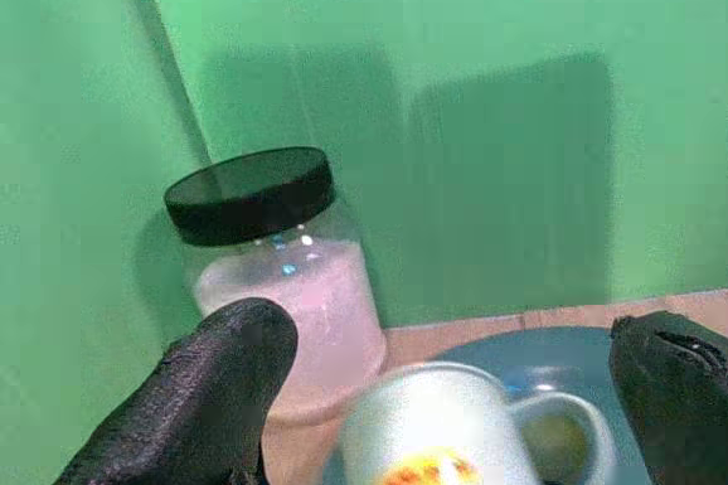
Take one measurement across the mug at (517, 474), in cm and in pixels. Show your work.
Real size ≈ 10.1 cm
Endpoints: (345, 474), (611, 474)
Size in the image = 611 − 345 = 266 px
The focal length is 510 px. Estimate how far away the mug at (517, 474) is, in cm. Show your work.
Distance = focal length × real size ÷ size in the image = 510 × 10.1 ÷ 266 = 19.4 cm
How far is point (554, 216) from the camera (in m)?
0.336
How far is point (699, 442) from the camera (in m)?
0.073
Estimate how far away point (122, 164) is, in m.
0.286
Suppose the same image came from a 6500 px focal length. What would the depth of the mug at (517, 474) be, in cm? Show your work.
Distance = focal length × real size ÷ size in the image = 6500 × 10.1 ÷ 266 = 246.8 cm
